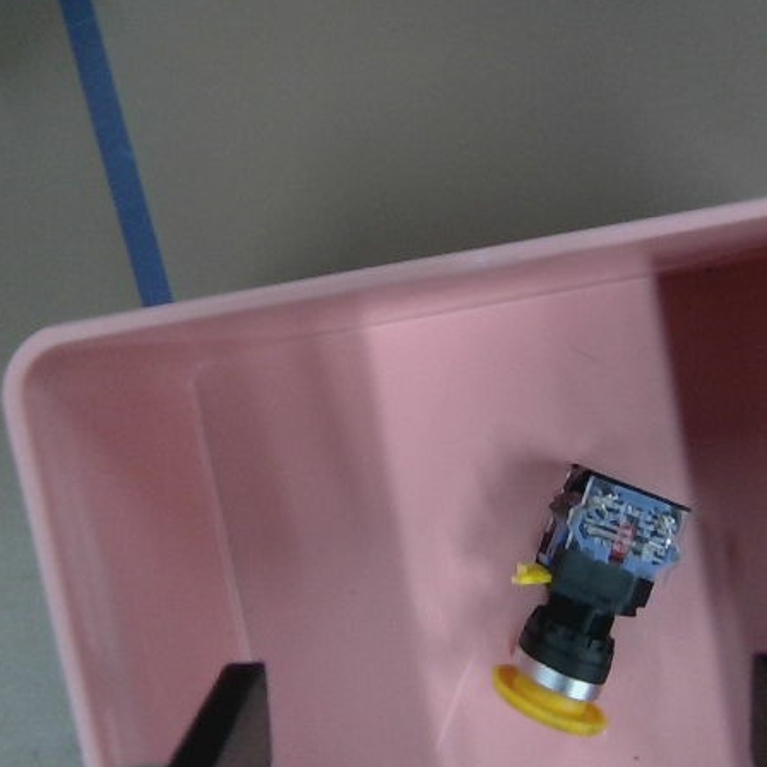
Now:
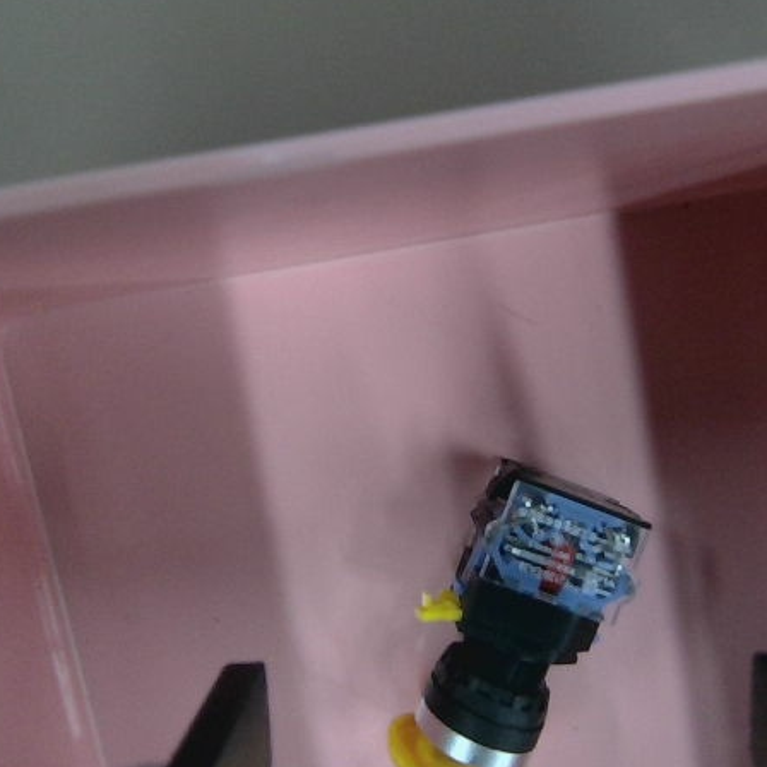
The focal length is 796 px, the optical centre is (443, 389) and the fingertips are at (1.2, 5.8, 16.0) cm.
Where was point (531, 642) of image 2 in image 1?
[603, 598]
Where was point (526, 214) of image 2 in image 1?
[593, 280]
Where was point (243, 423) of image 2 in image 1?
[375, 438]
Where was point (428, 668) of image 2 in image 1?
[520, 626]
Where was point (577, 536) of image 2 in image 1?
[637, 517]
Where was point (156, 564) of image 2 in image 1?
[308, 549]
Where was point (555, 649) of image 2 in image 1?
[621, 604]
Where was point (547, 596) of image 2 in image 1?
[615, 563]
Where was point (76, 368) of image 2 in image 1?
[250, 395]
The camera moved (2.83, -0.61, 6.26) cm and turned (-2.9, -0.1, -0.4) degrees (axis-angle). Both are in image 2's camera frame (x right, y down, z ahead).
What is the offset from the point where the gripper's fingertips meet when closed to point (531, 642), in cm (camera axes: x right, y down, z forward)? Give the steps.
Match in image 1: (603, 598)
Lens distortion: small
With the camera's turn undone = (603, 598) rotated by (2.9, 0.1, 0.4) degrees = (601, 557)
Disparity in y = 557 - 642 = -85 px
Pixels from centre = 557 - 389 = 168 px
Depth = (focal length × move down - pixels from centre × move ahead) / disparity = (796 × (-0.61) - 168 × 6.26) / (-85) = (-485.56 - 1051.68) / (-85) = -1537.24 / (-85) = 18.1 cm
Right of the camera = (x - centre x) × depth / focal length = (531 - 443) × 18.1 / 796 = 2.0 cm
Down from the camera = (y - centre y) × depth / focal length = (642 - 389) × 18.1 / 796 = 5.8 cm
From the fingertips = (right, down, depth) - fingertips = (2.0, 5.8, 18.1) - (1.2, 5.8, 16.0) = (0.8, 0.0, 2.1) cm
Between the fingers? no
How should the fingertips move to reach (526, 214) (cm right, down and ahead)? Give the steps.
Match in image 1: (593, 280)
Lens distortion: small
With the camera's turn undone = (593, 280) rotated by (2.9, 0.1, 0.4) degrees = (597, 240)
Disparity in x = 597 - 526 = 71 px
Pixels from centre = 597 - 443 = 154 px
Depth = (focal length × move right - pixels from centre × move ahead) / disparity = (796 × 2.83 - 154 × 6.26) / 71 = (2252.68 - 964.04) / 71 = 1288.64 / 71 = 18.1 cm
Right of the camera = (x - centre x) × depth / focal length = (526 - 443) × 18.1 / 796 = 1.9 cm
Down from the camera = (y - centre y) × depth / focal length = (214 - 389) × 18.1 / 796 = -4.0 cm
From the fingertips = (right, down, depth) - fingertips = (1.9, -4.0, 18.1) - (1.2, 5.8, 16.0) = (0.7, -9.8, 2.1) cm
Between the fingers? no
